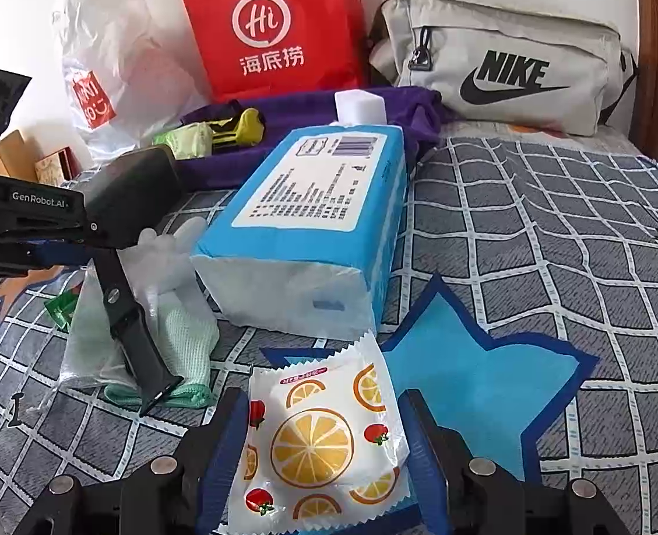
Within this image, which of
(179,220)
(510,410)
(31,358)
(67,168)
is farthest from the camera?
(67,168)

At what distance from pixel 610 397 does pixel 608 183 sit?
25.5cm

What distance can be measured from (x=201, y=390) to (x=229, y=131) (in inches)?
13.18

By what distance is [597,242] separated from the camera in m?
0.204

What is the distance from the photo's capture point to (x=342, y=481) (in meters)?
0.094

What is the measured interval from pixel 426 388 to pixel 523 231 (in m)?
0.135

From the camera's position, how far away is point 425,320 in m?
0.183

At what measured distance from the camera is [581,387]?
130 mm

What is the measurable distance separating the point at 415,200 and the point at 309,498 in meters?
0.227

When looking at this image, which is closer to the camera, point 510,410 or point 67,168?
point 510,410

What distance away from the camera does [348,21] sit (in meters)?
0.388

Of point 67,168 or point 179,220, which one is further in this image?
point 67,168

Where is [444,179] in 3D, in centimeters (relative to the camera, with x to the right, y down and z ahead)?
(10.0, -7.7, 29.4)

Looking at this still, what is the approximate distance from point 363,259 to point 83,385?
0.602 ft

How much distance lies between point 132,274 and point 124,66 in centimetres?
38.9

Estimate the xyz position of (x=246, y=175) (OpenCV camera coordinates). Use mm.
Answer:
(-75, -86, 318)

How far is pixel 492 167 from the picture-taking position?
0.300 m

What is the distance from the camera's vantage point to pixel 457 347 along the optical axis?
0.165 m

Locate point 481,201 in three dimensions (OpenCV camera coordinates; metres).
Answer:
(0.118, -0.053, 0.260)

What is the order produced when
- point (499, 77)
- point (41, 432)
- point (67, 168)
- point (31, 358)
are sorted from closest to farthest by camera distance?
point (41, 432)
point (31, 358)
point (499, 77)
point (67, 168)

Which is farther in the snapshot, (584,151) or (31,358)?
(584,151)

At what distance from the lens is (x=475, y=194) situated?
0.269 meters

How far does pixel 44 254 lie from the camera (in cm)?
20.2
